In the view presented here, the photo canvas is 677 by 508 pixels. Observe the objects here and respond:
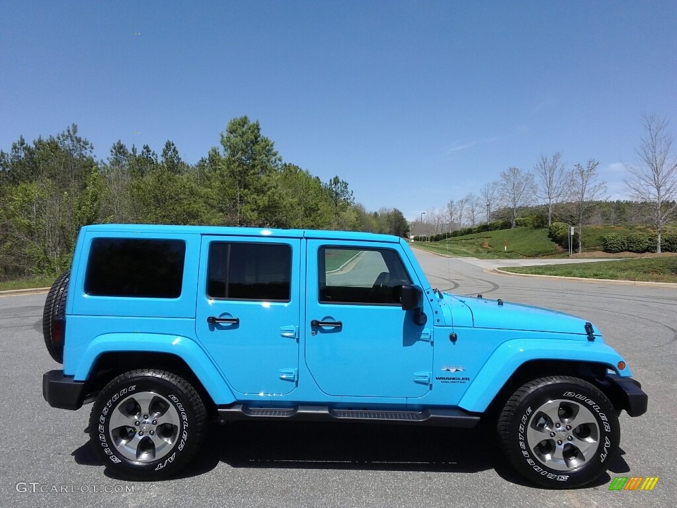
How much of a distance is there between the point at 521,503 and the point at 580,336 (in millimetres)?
1293

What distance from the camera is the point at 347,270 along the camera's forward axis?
340 cm

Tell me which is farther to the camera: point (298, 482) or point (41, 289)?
point (41, 289)

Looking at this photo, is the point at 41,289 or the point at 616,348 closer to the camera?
the point at 616,348

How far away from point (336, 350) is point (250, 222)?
2970 cm

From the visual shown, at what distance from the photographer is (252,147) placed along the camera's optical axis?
105ft

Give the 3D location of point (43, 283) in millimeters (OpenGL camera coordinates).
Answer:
(-12689, -1268, -17656)

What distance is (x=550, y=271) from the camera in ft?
76.0

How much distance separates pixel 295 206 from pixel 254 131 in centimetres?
690

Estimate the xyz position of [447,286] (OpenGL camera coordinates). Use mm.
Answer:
(4606, -1377, -17250)

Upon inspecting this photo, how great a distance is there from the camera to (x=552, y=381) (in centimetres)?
302

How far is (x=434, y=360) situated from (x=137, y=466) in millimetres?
2347

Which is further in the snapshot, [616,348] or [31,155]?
[31,155]

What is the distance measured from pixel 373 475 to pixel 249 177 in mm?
29735

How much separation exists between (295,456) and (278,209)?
98.3 feet

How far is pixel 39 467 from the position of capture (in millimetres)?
3188

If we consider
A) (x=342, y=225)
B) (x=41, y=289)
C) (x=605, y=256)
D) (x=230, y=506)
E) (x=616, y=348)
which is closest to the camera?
(x=230, y=506)

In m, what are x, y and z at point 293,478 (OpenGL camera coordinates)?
(-0.34, -1.69, -3.08)

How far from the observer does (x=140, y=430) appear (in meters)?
3.07

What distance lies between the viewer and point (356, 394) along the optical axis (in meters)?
3.11

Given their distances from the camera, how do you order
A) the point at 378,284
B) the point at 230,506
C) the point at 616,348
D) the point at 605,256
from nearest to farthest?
the point at 230,506 → the point at 378,284 → the point at 616,348 → the point at 605,256

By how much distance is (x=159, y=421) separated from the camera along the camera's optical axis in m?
3.07

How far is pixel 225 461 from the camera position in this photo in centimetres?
334
